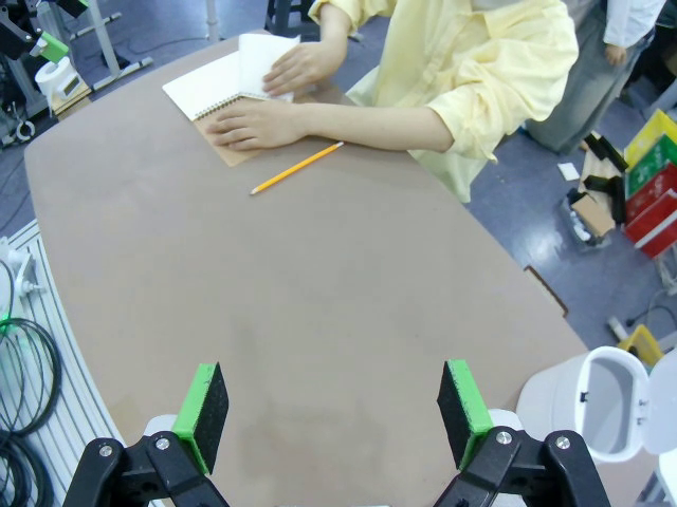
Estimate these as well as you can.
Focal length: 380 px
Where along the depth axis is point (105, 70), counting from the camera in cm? Roughly 202.7 cm
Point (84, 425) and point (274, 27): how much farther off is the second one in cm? Roughly 160.4 cm
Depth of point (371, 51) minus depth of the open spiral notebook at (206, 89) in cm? Roughly 151.6 cm
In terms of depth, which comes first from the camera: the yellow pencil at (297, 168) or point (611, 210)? The yellow pencil at (297, 168)
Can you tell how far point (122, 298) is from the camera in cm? Roughly 46.7 cm
